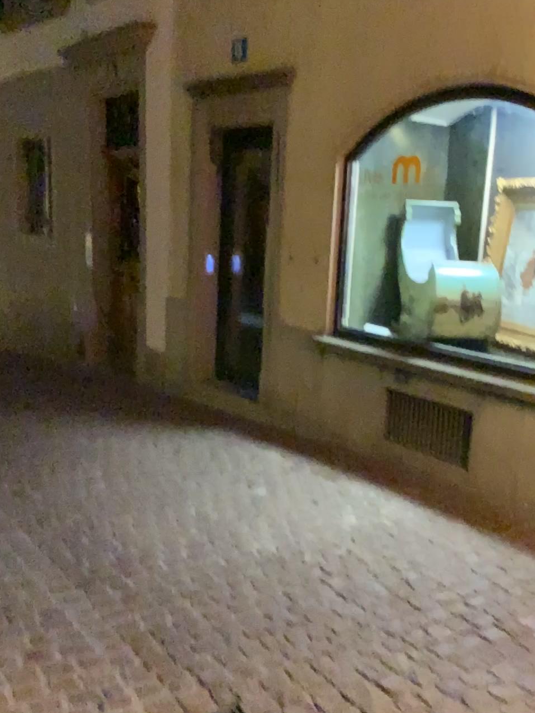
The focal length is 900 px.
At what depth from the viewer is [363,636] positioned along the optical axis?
3187 mm

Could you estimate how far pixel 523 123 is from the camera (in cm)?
492

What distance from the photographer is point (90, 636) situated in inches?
125

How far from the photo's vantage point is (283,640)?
3157 mm

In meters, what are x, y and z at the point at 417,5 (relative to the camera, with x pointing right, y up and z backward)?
(0.80, 1.87, -4.77)

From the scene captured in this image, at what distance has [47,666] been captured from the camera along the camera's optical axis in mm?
2963

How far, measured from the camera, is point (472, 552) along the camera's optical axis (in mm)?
4029

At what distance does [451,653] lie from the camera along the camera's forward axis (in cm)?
306

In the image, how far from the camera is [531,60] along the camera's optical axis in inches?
165

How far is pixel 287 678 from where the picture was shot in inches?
114
